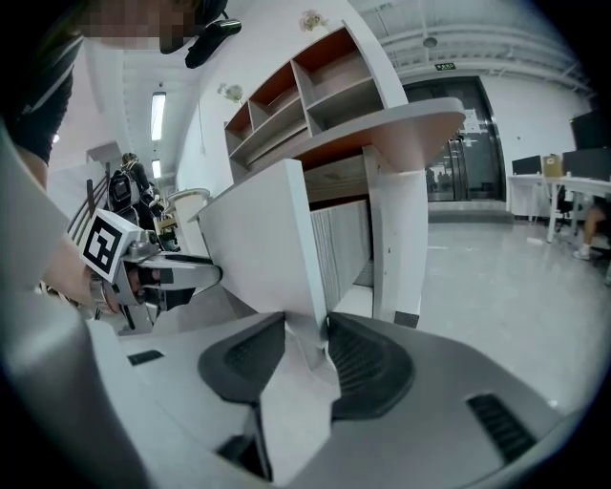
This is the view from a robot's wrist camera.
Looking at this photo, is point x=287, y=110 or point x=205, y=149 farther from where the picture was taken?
Point x=205, y=149

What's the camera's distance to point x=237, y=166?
About 471 mm

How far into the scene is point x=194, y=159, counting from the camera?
About 1004 mm

